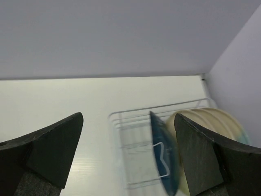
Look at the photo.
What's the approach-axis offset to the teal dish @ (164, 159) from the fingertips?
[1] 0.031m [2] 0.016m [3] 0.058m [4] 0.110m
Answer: 3
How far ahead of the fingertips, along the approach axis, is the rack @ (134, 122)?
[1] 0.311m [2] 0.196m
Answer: 2
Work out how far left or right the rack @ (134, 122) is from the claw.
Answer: right: 0.007m
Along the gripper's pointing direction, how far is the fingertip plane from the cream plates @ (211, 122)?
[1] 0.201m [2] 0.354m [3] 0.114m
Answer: 3
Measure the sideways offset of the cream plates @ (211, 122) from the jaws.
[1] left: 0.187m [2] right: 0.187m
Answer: 2
